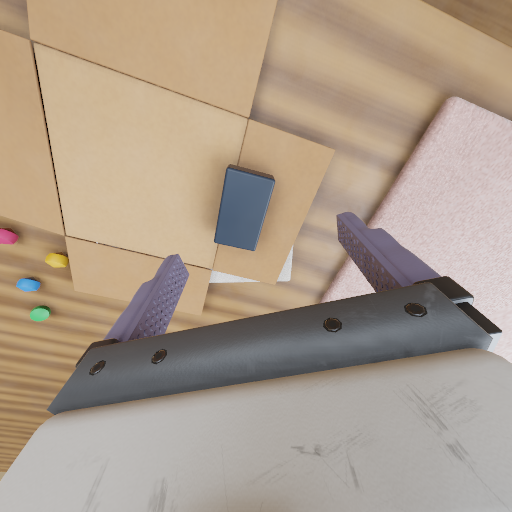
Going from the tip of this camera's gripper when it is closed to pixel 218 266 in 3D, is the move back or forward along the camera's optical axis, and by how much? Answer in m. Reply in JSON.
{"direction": "forward", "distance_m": 0.165}

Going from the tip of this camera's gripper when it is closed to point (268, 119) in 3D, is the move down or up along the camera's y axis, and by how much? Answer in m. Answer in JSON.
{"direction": "up", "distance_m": 0.143}

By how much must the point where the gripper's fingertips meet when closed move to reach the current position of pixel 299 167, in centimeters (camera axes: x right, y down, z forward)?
(4.9, -9.5, 9.4)

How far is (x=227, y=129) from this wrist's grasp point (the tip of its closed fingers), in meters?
0.152

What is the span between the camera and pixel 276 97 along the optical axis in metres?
0.226

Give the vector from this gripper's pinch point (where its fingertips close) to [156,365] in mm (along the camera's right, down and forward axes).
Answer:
(-29, 38, -92)

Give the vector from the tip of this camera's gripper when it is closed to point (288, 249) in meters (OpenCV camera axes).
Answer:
(0.045, -0.003, 0.151)

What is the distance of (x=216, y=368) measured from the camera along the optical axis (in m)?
0.055

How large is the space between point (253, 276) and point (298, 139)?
0.624ft

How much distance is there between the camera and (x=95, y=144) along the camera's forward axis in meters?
0.234

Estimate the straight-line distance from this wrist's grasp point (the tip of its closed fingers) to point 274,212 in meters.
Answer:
0.134

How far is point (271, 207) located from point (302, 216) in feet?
0.139

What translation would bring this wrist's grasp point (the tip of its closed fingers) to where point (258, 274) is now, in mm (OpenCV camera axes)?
(3, 34, 173)

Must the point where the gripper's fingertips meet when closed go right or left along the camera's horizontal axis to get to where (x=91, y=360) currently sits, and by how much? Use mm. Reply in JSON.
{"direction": "left", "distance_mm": 54}

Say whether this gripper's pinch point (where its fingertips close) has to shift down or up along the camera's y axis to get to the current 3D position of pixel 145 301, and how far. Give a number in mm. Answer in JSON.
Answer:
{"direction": "down", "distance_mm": 30}

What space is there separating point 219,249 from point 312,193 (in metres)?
0.143

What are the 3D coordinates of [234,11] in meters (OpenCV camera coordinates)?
(-0.019, -0.213, 0.188)

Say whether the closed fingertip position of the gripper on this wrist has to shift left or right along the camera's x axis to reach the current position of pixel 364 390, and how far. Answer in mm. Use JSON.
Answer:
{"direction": "right", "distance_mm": 20}

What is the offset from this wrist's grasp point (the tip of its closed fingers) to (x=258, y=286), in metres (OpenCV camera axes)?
(0.003, 0.057, 0.207)

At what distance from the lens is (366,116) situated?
0.236 meters
